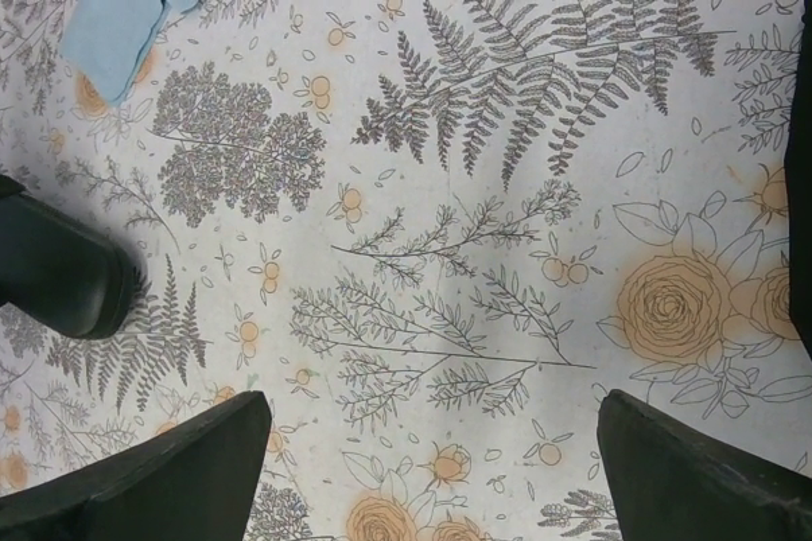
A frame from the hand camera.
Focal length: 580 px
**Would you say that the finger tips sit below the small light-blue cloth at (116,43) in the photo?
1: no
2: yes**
2: yes

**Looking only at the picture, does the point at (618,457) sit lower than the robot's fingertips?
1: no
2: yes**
2: yes

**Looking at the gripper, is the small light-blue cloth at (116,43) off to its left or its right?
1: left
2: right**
1: left

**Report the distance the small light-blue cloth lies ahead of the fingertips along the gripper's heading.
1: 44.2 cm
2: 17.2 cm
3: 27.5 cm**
3: 27.5 cm

